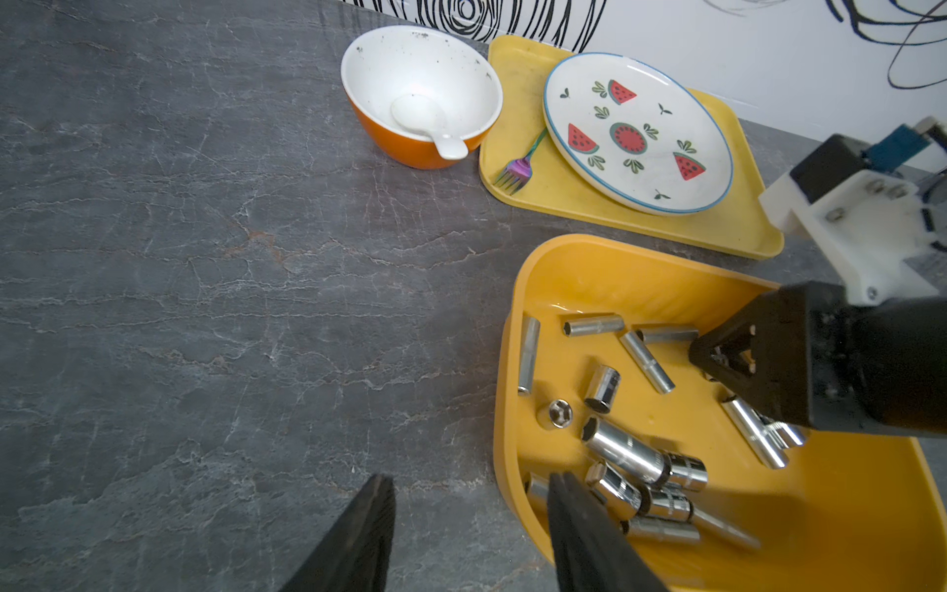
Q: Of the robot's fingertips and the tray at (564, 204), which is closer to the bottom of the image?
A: The robot's fingertips are nearer the bottom of the image than the tray at (564, 204).
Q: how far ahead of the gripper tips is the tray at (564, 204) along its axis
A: Looks like 0.235 meters.
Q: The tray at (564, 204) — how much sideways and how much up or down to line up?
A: It needs 0.084 meters right and 0.026 meters up.
